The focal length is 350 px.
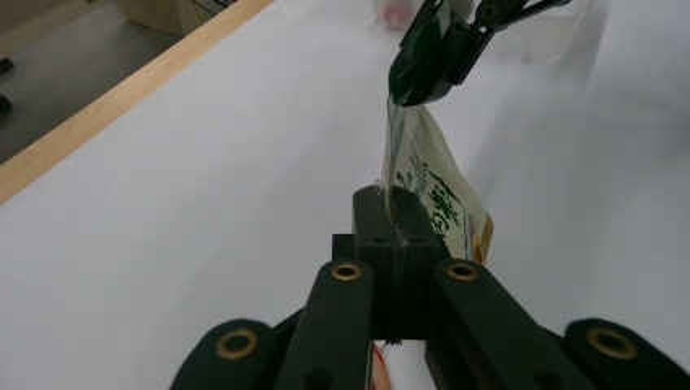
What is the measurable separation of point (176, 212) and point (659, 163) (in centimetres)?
38.6

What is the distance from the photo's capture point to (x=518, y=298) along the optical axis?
22.3 centimetres

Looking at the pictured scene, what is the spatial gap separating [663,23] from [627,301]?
34.5 cm

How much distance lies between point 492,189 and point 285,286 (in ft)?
0.562

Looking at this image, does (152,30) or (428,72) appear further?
(152,30)

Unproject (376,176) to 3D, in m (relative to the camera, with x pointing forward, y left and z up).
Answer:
(0.291, -0.026, 0.016)

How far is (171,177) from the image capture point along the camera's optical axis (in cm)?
31.0

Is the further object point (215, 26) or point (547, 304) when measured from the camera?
point (215, 26)

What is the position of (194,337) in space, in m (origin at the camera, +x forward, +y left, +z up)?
(0.227, 0.098, -0.092)

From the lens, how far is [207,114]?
356 mm

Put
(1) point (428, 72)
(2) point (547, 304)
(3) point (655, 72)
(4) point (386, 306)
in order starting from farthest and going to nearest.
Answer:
(3) point (655, 72), (2) point (547, 304), (1) point (428, 72), (4) point (386, 306)

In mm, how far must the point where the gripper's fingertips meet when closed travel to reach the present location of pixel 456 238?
64

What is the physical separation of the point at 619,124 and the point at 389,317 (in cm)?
32.6

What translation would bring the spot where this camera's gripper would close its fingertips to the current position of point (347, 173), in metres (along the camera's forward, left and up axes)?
(0.181, 0.008, 0.026)

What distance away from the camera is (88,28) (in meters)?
1.777

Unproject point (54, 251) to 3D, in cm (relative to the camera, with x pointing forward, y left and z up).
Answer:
(27.5, 22.9, -4.4)

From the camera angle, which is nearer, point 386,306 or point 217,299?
point 386,306

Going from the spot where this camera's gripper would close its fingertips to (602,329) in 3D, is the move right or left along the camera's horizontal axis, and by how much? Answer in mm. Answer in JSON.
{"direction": "right", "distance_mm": 34}

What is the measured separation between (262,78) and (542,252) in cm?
31.4

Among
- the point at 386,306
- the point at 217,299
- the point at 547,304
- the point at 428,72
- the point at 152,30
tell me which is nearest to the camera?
the point at 386,306

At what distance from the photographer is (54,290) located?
0.255 m

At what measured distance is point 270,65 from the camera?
395mm

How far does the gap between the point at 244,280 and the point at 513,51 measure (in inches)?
13.56

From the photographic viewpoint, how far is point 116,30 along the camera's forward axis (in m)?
1.739

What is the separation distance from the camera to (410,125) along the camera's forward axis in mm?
153

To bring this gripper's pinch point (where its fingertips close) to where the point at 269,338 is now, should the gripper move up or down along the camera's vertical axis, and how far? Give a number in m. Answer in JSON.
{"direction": "down", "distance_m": 0.017}

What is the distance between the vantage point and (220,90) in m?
0.378
